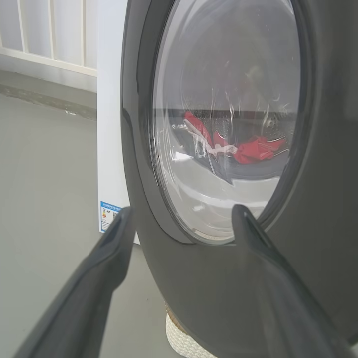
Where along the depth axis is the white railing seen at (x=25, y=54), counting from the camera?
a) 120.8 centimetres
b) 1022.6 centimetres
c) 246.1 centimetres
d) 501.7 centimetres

a

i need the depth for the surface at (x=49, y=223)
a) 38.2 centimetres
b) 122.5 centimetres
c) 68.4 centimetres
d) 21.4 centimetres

c

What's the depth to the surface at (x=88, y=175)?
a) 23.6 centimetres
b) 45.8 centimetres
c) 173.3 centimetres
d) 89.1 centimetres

d

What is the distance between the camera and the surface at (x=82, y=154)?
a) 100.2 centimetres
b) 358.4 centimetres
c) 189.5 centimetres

a

